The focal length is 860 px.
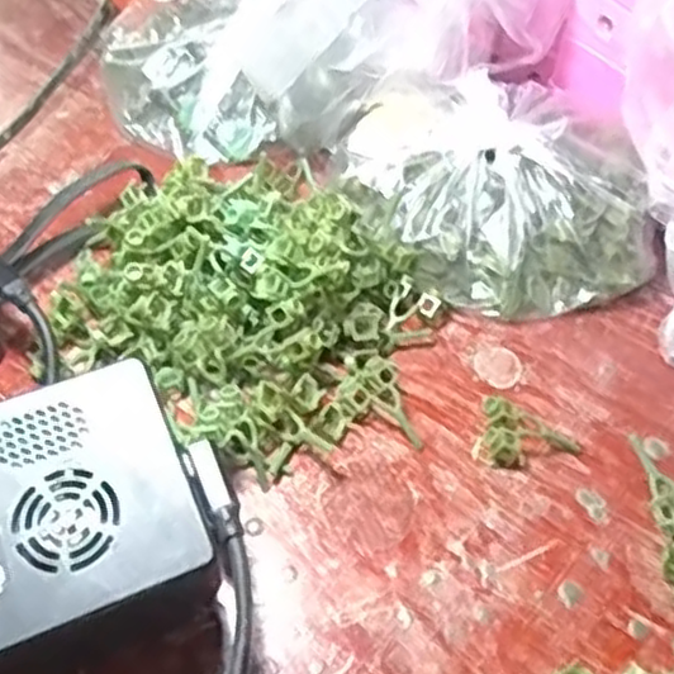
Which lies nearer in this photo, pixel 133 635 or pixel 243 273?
pixel 133 635

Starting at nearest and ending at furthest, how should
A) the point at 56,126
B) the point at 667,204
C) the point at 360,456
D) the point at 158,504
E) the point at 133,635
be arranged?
the point at 158,504 → the point at 133,635 → the point at 360,456 → the point at 667,204 → the point at 56,126

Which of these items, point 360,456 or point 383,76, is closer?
point 360,456

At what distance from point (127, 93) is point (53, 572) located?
264mm

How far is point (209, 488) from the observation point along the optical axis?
0.28m

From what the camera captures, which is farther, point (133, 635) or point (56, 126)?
point (56, 126)

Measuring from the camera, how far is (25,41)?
48.9 centimetres

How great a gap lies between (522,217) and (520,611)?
0.16 meters

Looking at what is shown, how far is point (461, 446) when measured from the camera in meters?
0.33

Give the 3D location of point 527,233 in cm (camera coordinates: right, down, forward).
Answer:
(8.1, -4.4, 36.7)

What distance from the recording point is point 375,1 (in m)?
0.37

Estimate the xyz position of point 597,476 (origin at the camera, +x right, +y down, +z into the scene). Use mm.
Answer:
(96, 51, 327)

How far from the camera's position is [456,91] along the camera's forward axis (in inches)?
15.46

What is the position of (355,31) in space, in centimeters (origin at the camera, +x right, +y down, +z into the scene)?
(0.8, -13.3, 36.5)

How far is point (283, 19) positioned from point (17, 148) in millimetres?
165

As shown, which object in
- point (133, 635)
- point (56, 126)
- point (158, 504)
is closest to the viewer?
point (158, 504)

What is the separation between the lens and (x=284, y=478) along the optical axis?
0.32 metres

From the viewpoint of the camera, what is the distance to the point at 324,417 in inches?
12.89

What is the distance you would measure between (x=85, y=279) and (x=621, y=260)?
0.739ft

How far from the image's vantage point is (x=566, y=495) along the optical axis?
0.32m

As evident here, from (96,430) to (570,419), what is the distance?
0.591 ft

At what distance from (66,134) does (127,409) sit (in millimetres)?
227

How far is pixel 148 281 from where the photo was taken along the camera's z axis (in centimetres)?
33.5
